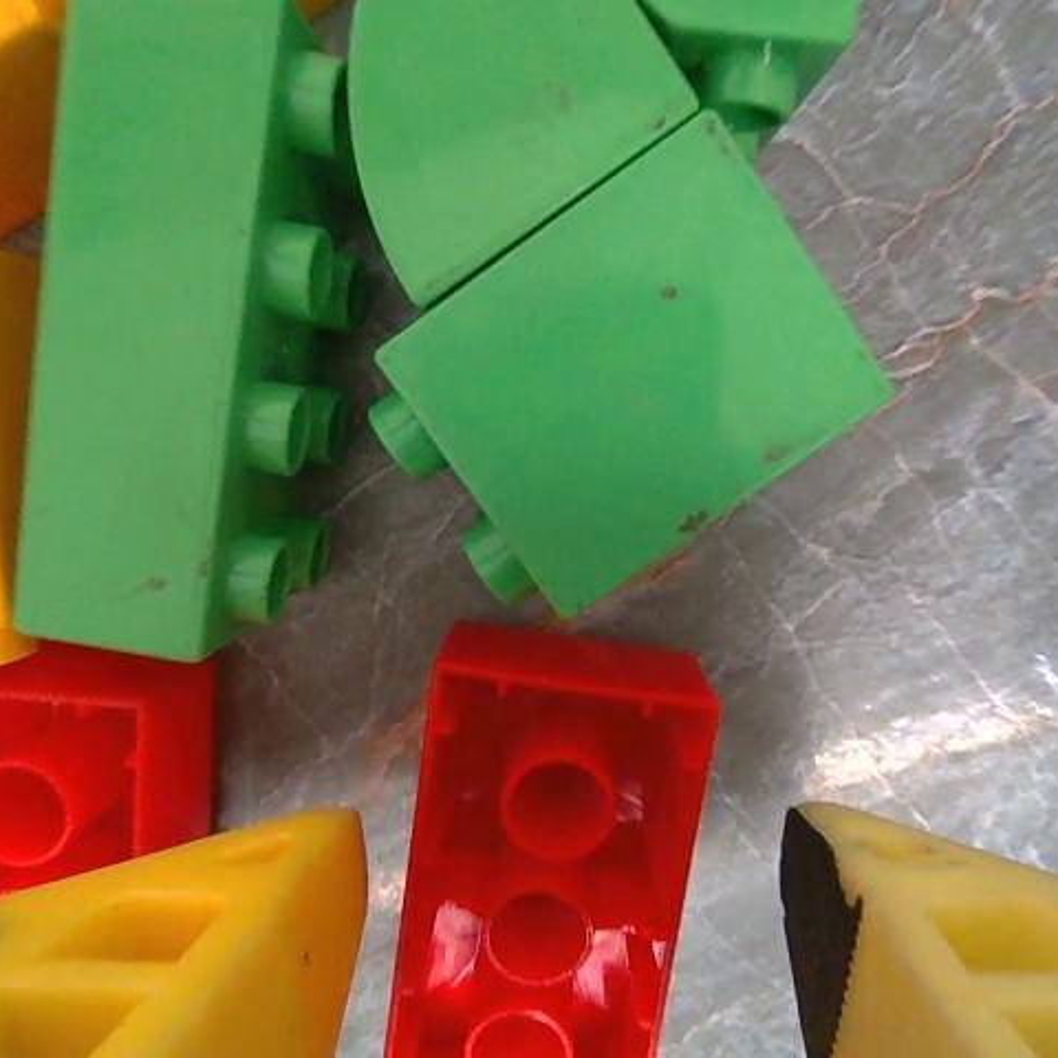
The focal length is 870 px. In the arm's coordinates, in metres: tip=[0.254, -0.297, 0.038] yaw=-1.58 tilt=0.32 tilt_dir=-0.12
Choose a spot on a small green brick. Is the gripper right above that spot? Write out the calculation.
Small green brick: pixel (494, 109)
Where the gripper would land: (559, 840)
Gap right in the picture ≈ -0.005 m
Gap up in the picture ≈ 0.074 m
Picture right, in the arm's axes = (cos(yaw), sin(yaw)) = (cos(-1.58), sin(-1.58)) = (-0.009, -1.000)
Picture up, in the arm's axes = (-sin(yaw), cos(yaw)) = (1.000, -0.009)
Move = gap right × picture right + gap up × picture up = -0.005 × (-0.009, -1.000) + 0.074 × (1.000, -0.009) = (0.074, 0.004) m
New position = tip + move = (0.254, -0.297) + (0.074, 0.004) = (0.328, -0.293) m
Length of the move = √(0.074² + 0.004²) = 0.074 m
Lined up (within 0.02 m)? 0.074 ≥ 0.02, so no
